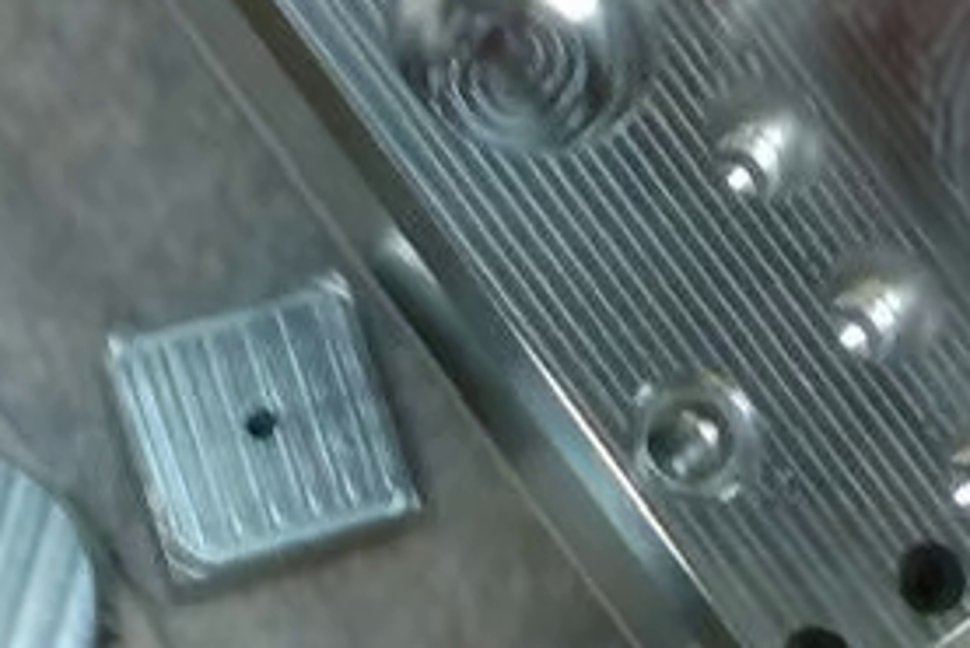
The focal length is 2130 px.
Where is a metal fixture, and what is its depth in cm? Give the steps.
Position in the image: (257, 425)
Endpoints: (138, 469), (379, 394)
Size in the image = sqrt((379 - 138)^2 + (469 - 394)^2) = 252 px
Real size: about 3.8 cm
Distance = focal length * real size / size in the image = 2130 * 3.8 / 252 = 32.1 cm
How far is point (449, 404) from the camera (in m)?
0.36
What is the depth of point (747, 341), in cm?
31.0
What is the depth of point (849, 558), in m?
0.31
